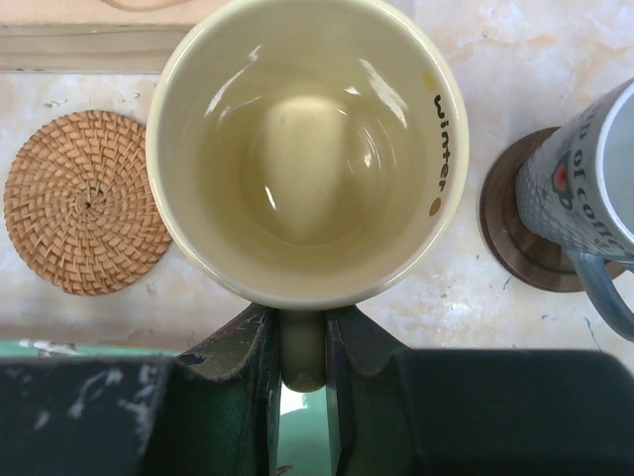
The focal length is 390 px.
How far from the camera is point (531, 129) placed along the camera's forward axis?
215 mm

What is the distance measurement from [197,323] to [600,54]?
0.898 feet

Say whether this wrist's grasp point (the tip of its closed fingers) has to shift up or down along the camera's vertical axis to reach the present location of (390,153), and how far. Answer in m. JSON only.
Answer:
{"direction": "up", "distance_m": 0.049}

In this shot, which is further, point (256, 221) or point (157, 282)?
point (157, 282)

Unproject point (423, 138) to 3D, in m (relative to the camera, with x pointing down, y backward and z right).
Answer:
(-0.029, -0.111, 0.031)

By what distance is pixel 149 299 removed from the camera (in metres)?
0.227

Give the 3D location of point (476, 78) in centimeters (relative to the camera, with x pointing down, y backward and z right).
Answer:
(-9.2, -21.7, 9.0)

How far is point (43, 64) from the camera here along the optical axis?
8.80 inches

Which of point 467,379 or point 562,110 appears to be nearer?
point 467,379

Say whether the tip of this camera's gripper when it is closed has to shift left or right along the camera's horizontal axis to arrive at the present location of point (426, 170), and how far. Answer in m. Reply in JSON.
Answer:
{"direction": "right", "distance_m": 0.035}

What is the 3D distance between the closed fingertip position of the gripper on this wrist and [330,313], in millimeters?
39

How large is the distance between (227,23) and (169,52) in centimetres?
12.3

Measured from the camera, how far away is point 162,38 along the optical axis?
0.611 feet

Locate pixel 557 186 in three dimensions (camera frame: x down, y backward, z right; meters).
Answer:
(-0.021, -0.146, 0.091)

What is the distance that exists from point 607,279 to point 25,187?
0.314m

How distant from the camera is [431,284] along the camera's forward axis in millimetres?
218

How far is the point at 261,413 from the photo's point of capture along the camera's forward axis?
7.6 centimetres

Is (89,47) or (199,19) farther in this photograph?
(89,47)

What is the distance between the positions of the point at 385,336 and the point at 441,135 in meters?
0.055

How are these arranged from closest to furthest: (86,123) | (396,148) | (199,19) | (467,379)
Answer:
(467,379) < (396,148) < (199,19) < (86,123)

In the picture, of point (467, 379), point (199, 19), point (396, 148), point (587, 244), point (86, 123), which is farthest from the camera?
point (86, 123)

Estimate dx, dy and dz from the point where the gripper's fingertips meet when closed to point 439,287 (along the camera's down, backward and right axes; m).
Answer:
(0.006, -0.069, 0.072)

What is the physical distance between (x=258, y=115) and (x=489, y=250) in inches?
5.98

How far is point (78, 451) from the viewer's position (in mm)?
29

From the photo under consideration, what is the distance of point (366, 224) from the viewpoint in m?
0.134

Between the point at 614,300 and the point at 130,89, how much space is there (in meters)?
0.275

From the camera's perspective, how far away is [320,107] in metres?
0.133
